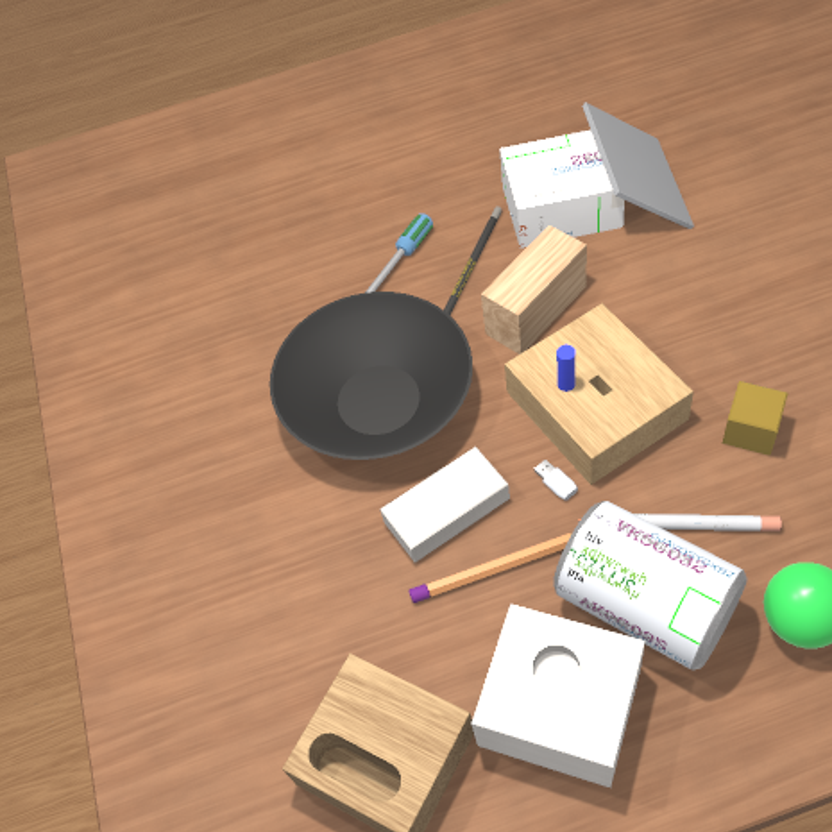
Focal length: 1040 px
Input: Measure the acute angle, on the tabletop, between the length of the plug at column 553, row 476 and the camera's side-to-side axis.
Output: approx. 51°
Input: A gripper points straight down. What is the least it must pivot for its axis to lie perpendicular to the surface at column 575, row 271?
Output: approx. 89°
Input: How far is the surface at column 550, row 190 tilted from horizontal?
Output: approx. 0°
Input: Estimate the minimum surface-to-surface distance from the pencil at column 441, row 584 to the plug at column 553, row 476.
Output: approx. 29 mm
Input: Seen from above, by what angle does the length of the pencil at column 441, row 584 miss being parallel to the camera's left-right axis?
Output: approx. 18°
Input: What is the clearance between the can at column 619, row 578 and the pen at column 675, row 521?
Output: approx. 10 mm
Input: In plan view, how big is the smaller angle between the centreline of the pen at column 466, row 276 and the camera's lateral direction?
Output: approx. 67°
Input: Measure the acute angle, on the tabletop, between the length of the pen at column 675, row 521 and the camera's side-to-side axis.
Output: approx. 5°
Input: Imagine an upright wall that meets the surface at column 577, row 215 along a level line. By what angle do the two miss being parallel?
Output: approx. 0°
